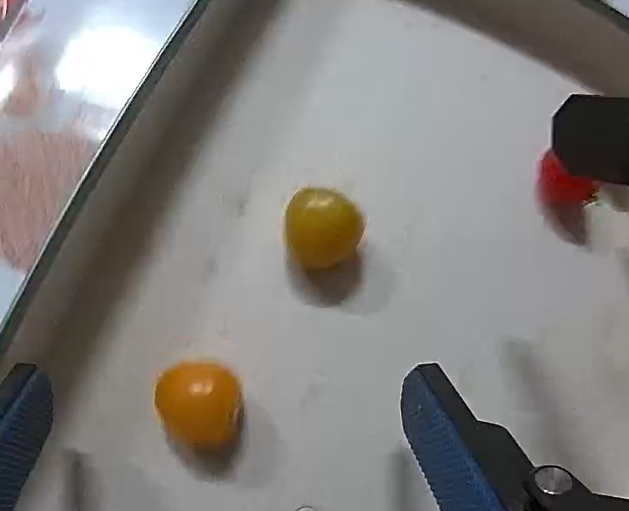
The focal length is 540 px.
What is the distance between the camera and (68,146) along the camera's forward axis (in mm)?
159

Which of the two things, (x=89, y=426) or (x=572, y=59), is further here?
(x=572, y=59)

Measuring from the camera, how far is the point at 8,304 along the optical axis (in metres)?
0.14

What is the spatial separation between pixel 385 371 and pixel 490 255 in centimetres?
5.2

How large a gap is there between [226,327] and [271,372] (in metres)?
0.02

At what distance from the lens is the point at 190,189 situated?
158 millimetres

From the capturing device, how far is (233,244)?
6.10 inches

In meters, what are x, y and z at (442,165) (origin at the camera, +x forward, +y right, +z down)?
(0.177, 0.044, -0.030)

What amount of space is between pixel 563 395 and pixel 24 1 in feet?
0.80

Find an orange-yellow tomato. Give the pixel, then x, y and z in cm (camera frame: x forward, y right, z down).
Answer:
(197,403), at (12.2, -2.7, 3.5)

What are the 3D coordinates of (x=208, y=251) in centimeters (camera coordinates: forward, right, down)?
(15.3, -3.0, -0.1)

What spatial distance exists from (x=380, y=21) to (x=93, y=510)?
194 mm

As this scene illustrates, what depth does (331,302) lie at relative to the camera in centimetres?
15.4

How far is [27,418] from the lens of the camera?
0.09 metres

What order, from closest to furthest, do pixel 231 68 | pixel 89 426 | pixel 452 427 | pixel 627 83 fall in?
1. pixel 452 427
2. pixel 89 426
3. pixel 231 68
4. pixel 627 83

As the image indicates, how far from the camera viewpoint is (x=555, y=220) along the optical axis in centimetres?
17.9

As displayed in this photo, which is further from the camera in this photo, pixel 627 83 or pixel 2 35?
pixel 627 83

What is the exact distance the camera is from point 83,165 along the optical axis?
0.519 feet

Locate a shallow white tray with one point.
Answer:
[398,40]
